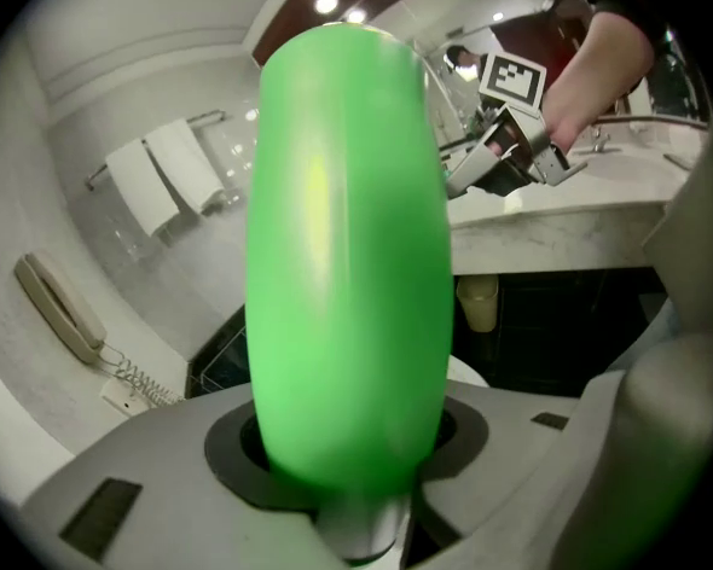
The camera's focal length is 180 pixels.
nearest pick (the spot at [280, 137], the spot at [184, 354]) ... The spot at [280, 137]
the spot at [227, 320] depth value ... 602 mm
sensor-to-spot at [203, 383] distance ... 464 mm
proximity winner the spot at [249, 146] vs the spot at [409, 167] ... The spot at [409, 167]
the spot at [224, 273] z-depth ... 592 mm
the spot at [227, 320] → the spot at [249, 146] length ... 774 mm
